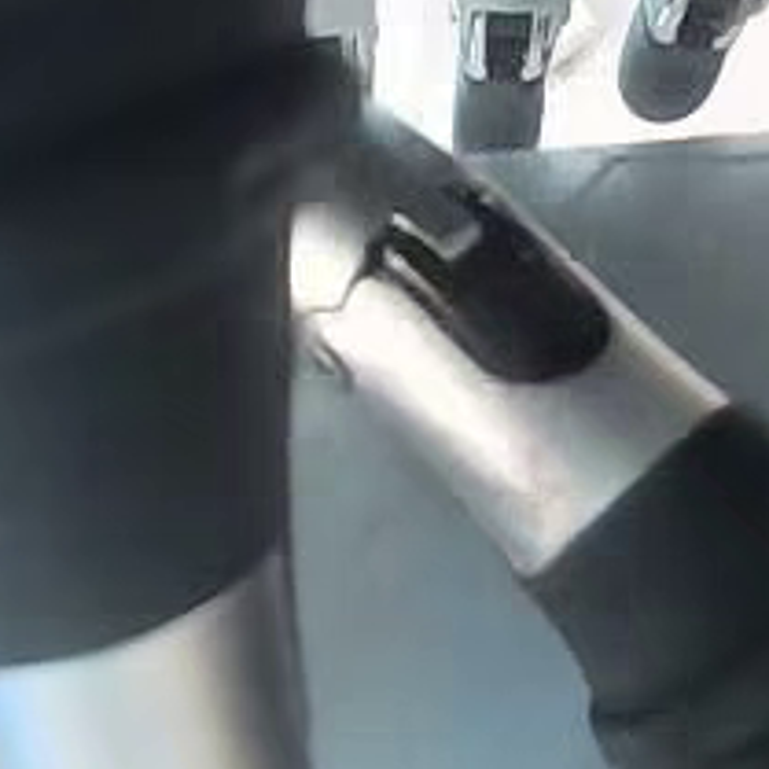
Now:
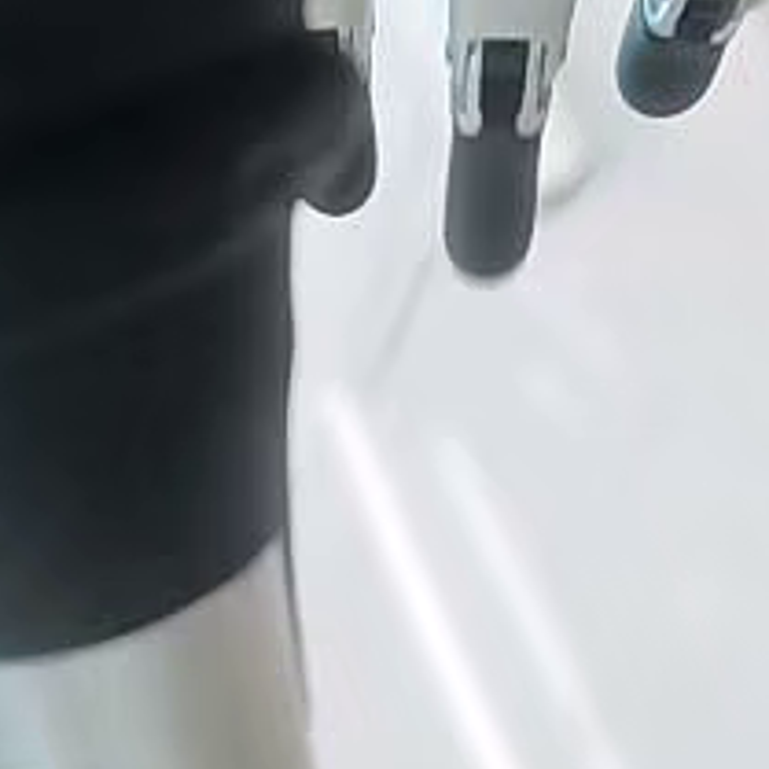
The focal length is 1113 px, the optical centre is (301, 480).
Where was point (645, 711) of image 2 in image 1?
hidden
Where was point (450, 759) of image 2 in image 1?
hidden
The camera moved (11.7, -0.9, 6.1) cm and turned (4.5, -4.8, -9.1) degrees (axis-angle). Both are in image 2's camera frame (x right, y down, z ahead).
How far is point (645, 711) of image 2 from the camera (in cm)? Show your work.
Match in image 1: hidden, so can't triangulate
Estimated depth ≈ 67.5 cm
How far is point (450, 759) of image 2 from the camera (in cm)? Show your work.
Match in image 1: hidden, so can't triangulate
Estimated depth ≈ 73.5 cm
